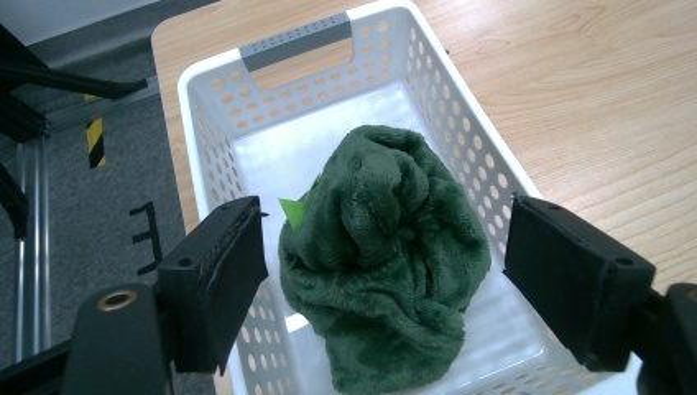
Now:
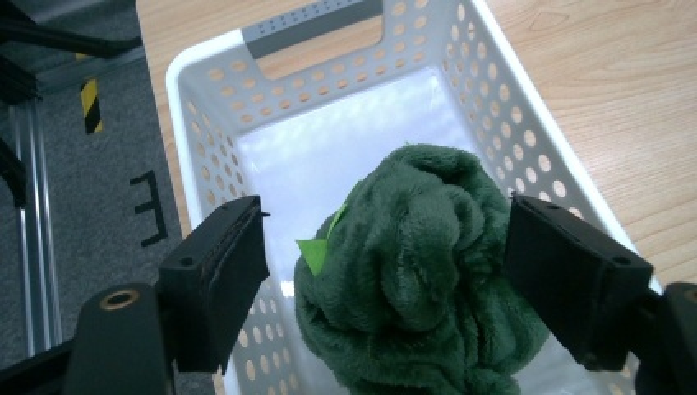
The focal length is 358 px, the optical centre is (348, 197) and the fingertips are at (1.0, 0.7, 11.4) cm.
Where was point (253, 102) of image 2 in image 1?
[248, 110]
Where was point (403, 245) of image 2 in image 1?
[357, 187]
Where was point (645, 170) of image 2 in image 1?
[574, 159]
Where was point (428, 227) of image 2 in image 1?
[374, 170]
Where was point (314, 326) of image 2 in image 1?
[293, 272]
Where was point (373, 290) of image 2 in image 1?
[336, 223]
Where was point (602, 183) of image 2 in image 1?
[539, 170]
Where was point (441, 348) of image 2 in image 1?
[392, 276]
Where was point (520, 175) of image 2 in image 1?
[464, 158]
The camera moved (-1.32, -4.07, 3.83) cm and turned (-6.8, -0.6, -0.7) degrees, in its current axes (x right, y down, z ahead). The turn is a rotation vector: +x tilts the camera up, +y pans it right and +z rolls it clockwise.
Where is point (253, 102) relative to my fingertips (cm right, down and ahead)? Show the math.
Match in image 1: (248, 110)
Lens distortion: small
Corrected for the turn = (248, 110) rotated by (6.8, 0.6, 0.7) degrees = (250, 63)
Shift in y = 63 - 102 = -39 px
Pixels from centre = 63 - 197 = -134 px
Depth = (focal length * move down - pixels from centre * move ahead) / shift = (358 * (-4.07) - (-134) * 3.83) / (-39) = (-1457.06 - (-513.22)) / (-39) = -943.84 / (-39) = 24.2 cm
Right of the camera = (x - centre x) * depth / focal length = (253 - 348) * 24.2 / 358 = -6.4 cm
Down from the camera = (y - centre y) * depth / focal length = (102 - 197) * 24.2 / 358 = -6.4 cm
Offset = (right, down, depth) - fingertips = (-6.4, -6.4, 24.2) - (1.0, 0.7, 11.4) = (-7.4, -7.1, 12.8) cm
Between the fingers? no
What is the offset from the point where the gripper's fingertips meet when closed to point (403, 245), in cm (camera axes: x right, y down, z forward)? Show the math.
Match in image 1: (357, 187)
Lens distortion: small
Corrected for the turn = (357, 187) rotated by (6.8, 0.6, 0.7) degrees = (361, 144)
Shift in y = 144 - 245 = -101 px
Pixels from centre = 144 - 197 = -53 px
Depth = (focal length * move down - pixels from centre * move ahead) / shift = (358 * (-4.07) - (-53) * 3.83) / (-101) = (-1457.06 - (-202.99)) / (-101) = -1254.07 / (-101) = 12.4 cm
Right of the camera = (x - centre x) * depth / focal length = (403 - 348) * 12.4 / 358 = 1.9 cm
Down from the camera = (y - centre y) * depth / focal length = (245 - 197) * 12.4 / 358 = 1.7 cm
Offset = (right, down, depth) - fingertips = (1.9, 1.7, 12.4) - (1.0, 0.7, 11.4) = (0.9, 1.0, 1.0) cm
Between the fingers? maybe
